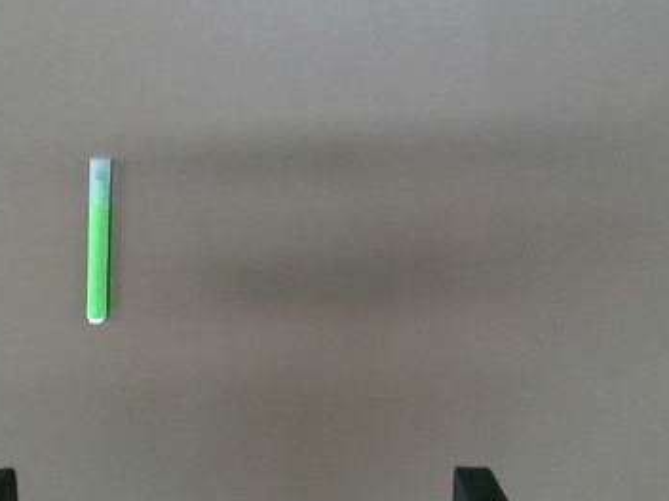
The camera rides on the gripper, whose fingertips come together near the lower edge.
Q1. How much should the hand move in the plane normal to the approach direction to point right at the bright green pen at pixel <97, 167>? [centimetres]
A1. left 12.9 centimetres and up 5.6 centimetres

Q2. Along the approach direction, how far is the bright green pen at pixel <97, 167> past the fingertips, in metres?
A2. approx. 0.394 metres

